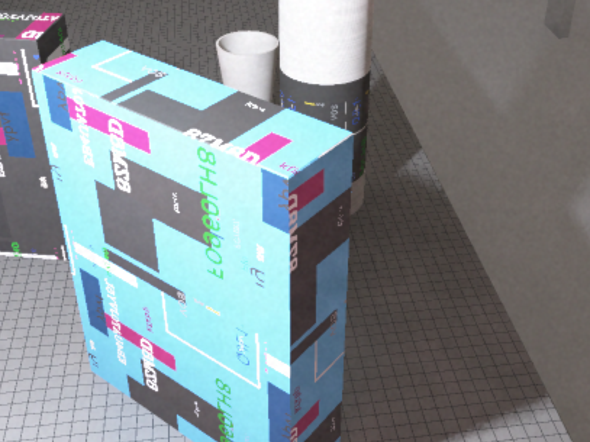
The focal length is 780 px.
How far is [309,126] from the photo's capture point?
1.380ft

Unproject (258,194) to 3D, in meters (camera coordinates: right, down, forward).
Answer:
(-0.019, -0.014, 0.400)

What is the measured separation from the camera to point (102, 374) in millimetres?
628

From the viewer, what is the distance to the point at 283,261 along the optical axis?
414mm

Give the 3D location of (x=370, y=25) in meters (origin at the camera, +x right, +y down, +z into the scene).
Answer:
(0.069, -0.179, 0.700)

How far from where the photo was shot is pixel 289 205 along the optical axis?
39.0 cm

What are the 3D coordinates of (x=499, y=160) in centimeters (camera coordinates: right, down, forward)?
(57.1, -17.1, 215.8)

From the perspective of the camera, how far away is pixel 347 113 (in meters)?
0.732

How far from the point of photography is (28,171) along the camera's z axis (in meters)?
0.693

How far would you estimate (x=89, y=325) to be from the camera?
60.1 centimetres

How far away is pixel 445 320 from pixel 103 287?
296 millimetres

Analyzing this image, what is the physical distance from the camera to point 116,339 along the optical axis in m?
0.583

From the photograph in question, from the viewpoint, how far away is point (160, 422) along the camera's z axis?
0.597m

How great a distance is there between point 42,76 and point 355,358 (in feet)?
1.095
